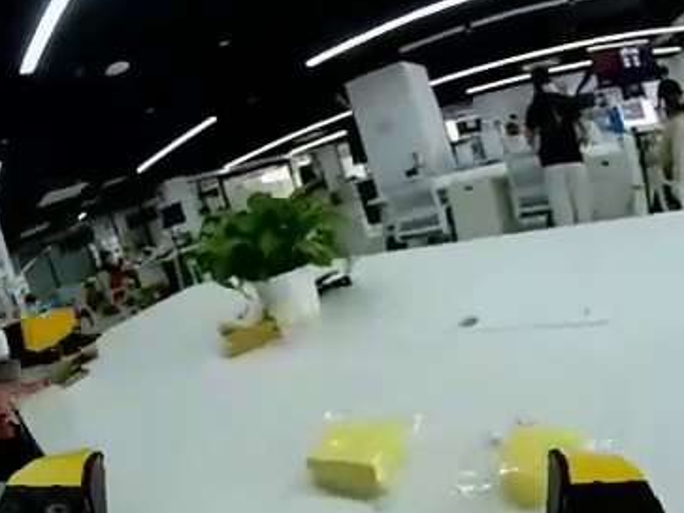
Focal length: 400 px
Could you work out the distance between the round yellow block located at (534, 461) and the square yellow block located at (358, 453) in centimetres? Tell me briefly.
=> Close to 17 cm.
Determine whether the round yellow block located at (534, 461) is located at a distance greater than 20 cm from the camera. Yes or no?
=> yes
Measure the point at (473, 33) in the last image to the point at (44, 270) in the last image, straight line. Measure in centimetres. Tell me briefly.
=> I'd say 743 cm.
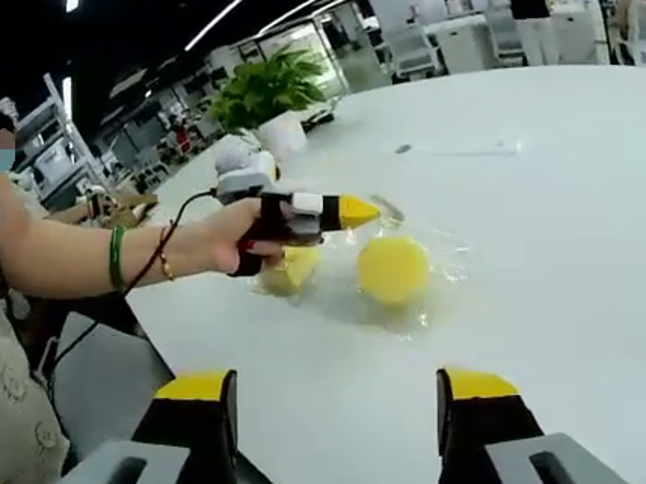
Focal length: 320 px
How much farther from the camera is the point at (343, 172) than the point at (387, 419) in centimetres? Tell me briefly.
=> My estimate is 44 cm.
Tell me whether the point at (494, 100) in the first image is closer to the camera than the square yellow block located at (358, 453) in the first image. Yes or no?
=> no
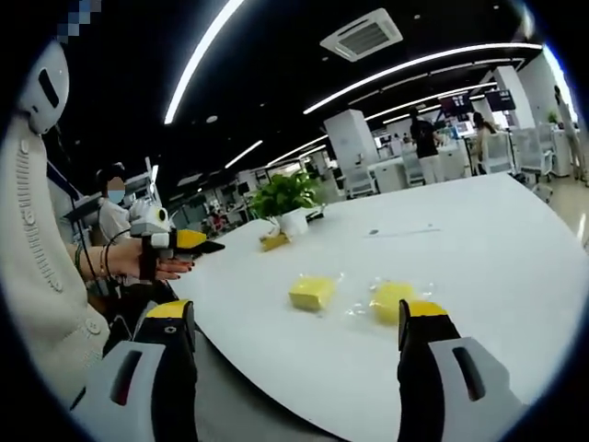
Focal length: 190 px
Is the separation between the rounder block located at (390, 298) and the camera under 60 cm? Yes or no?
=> yes
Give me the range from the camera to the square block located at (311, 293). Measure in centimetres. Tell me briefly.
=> 39 cm, roughly.
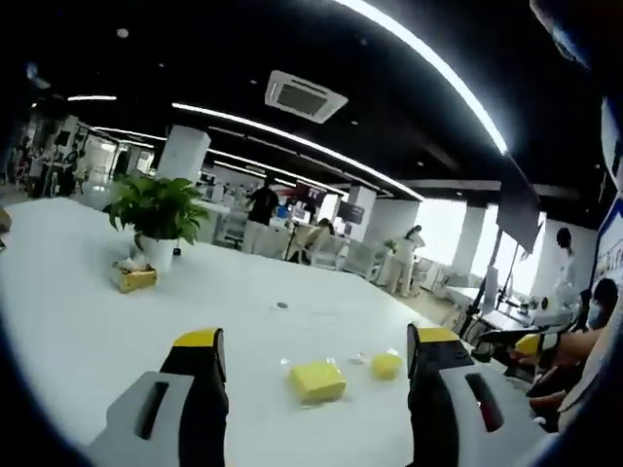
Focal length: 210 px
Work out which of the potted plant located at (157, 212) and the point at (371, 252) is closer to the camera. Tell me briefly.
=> Pretty sure it's the potted plant located at (157, 212).
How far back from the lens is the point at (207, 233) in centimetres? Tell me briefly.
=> Looks like 289 cm.
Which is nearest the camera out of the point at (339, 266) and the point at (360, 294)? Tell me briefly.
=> The point at (360, 294), it seems.
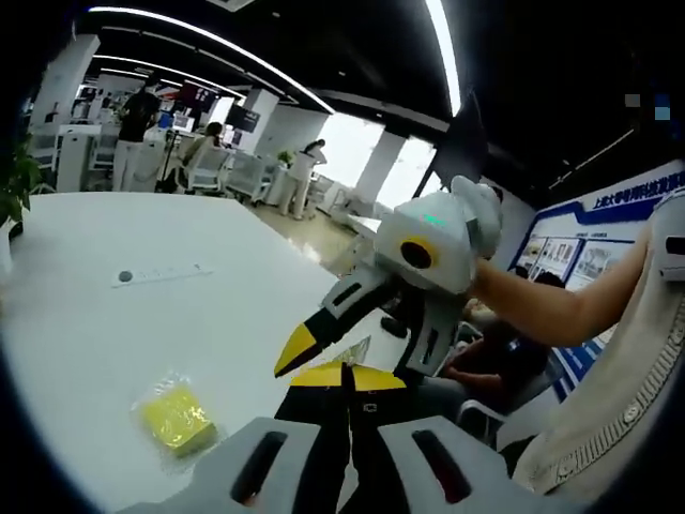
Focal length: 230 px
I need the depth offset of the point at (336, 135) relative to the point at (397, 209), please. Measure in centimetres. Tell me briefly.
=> Around 505 cm, I think.
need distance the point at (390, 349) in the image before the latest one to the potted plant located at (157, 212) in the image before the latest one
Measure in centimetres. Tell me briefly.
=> Approximately 80 cm.
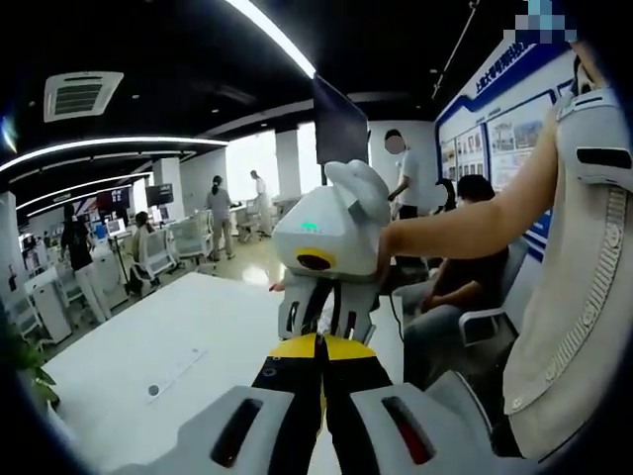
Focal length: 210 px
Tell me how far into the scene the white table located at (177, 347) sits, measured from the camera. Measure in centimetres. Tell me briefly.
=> Maybe 50 cm.
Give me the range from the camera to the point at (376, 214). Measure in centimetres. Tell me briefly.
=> That's 14 cm.
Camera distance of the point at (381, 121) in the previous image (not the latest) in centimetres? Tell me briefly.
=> About 472 cm.
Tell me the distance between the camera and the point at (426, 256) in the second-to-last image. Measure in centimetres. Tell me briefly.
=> I'd say 14 cm.
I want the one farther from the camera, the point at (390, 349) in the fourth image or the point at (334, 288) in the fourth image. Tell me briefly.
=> The point at (334, 288) in the fourth image is deeper.
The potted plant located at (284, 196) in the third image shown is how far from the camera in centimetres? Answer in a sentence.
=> The potted plant located at (284, 196) in the third image shown sits about 89 cm away.
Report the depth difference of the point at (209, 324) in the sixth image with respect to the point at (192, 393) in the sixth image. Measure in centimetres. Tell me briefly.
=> It's 30 cm deeper.
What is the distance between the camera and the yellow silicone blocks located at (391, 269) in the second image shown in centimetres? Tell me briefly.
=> Approximately 31 cm.
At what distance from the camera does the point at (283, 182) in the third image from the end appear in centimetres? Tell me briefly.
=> Looks like 651 cm.
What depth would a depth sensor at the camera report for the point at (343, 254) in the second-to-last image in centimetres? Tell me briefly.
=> Maybe 361 cm.
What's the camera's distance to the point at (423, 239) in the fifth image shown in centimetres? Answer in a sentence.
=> The point at (423, 239) in the fifth image shown sits about 13 cm away.
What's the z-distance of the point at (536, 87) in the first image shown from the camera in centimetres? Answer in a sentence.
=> The point at (536, 87) in the first image shown sits about 251 cm away.
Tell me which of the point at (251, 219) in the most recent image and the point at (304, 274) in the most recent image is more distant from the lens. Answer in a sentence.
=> The point at (251, 219) in the most recent image sits farther back.
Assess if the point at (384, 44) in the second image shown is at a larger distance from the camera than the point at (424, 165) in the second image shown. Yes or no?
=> yes
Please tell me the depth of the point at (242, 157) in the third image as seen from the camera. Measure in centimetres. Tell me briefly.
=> Around 565 cm.
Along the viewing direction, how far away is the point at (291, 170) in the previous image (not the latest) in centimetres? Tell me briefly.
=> Close to 381 cm.
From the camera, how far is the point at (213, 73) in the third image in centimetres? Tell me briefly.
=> It's roughly 195 cm from the lens.
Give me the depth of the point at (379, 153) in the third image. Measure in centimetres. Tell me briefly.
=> Looks like 544 cm.
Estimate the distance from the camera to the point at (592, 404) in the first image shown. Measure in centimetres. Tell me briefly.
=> 36 cm.
